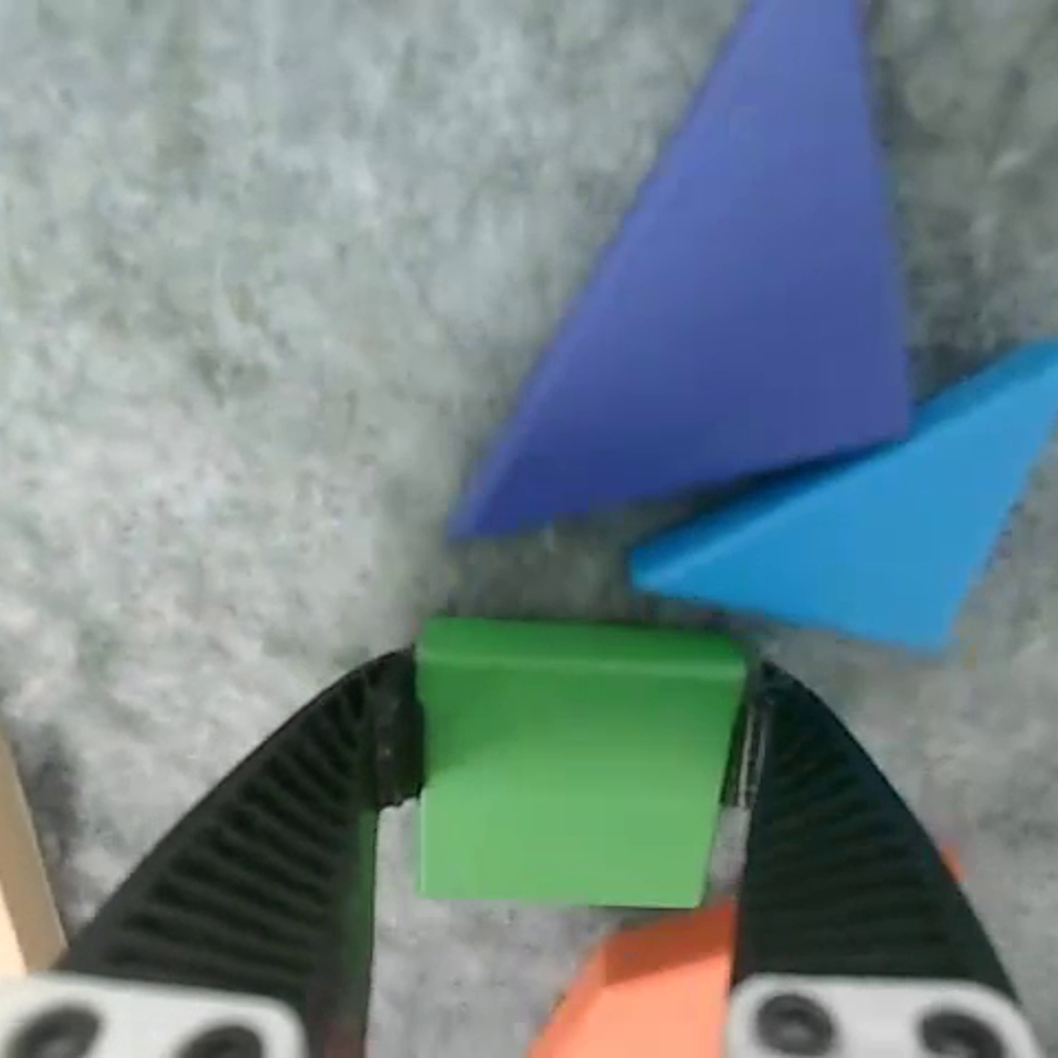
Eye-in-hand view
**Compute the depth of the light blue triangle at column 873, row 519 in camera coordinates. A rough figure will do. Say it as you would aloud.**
Ten centimetres.

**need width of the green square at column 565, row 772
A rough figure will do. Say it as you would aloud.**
Four centimetres.

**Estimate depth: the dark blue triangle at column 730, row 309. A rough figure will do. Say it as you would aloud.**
Nine centimetres.

